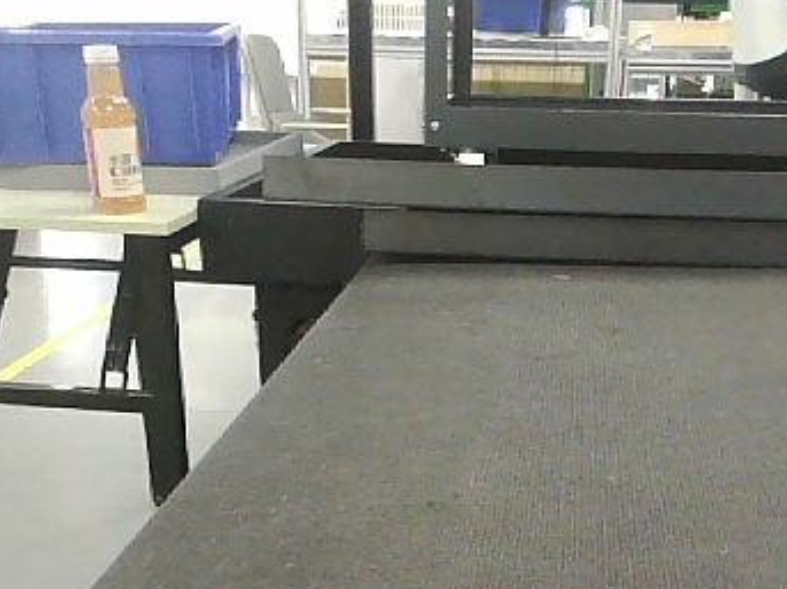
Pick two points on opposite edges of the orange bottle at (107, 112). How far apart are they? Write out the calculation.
Physical size ≈ 18.0 cm
Edges: (98, 47), (123, 212)
Apparent size = sqrt((123 - 98)^2 + (212 - 47)^2) = 167 px
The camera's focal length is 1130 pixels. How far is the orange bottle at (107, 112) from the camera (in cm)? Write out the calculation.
Distance = focal length * physical size / apparent size = 1130 * 18.0 / 167 = 121.8 cm
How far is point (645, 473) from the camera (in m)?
0.547
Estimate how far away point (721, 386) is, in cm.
67.7
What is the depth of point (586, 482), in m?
0.534
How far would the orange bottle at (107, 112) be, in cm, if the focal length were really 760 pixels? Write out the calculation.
Distance = focal length * physical size / apparent size = 760 * 18.0 / 167 = 81.9 cm
